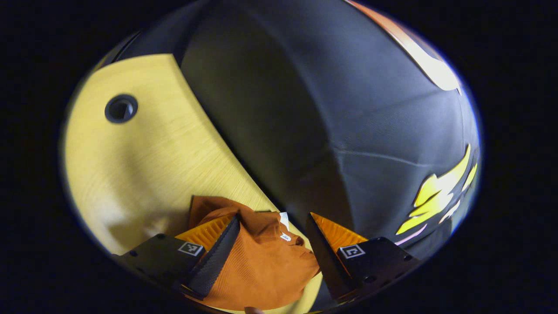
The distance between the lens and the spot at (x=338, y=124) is 0.12 meters.
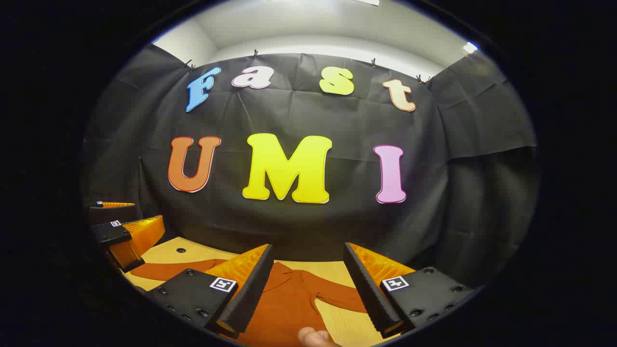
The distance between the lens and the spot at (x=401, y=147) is 0.69 meters.
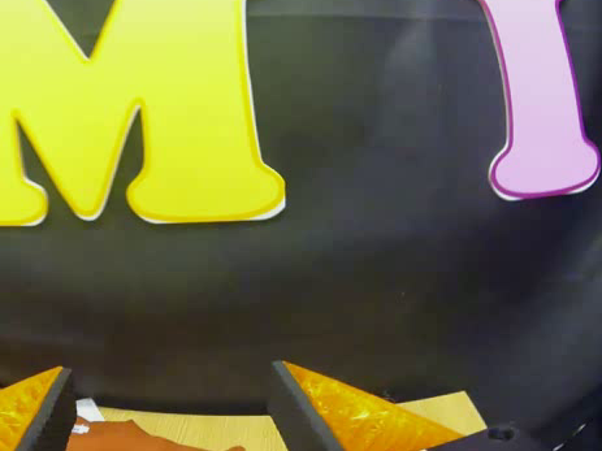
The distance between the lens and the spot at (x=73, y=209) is 0.35 meters.
